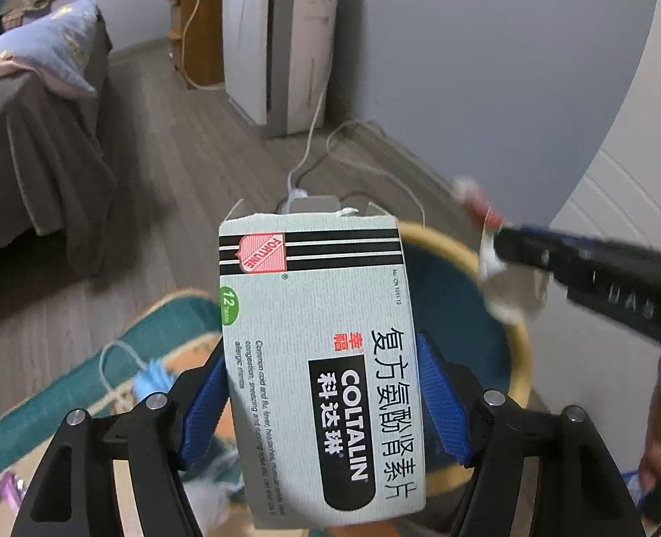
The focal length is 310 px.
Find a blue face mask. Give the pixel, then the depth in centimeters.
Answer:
(149, 375), 19.0 centimeters

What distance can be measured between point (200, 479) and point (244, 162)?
780mm

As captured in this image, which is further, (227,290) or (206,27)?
(206,27)

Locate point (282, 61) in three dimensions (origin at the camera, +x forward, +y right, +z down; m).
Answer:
(0.695, -0.132, -0.569)

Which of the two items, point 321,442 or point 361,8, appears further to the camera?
point 361,8

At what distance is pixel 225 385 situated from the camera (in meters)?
0.097

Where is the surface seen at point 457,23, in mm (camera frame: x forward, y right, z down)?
(447, 273, -517)

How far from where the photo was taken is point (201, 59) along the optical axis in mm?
1042

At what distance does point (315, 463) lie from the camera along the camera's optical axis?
0.299 ft

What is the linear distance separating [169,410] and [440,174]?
0.770m

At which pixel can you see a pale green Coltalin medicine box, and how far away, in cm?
(318,360), 10.1 cm

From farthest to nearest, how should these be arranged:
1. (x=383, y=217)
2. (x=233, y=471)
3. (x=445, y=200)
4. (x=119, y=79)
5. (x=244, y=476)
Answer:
(x=119, y=79) → (x=445, y=200) → (x=233, y=471) → (x=383, y=217) → (x=244, y=476)

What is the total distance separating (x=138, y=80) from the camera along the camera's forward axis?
49.46 inches

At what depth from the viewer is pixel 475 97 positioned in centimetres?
52.2

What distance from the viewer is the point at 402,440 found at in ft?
0.320

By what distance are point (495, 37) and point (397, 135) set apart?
0.409m

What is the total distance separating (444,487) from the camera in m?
0.166

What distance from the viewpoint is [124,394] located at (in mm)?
196
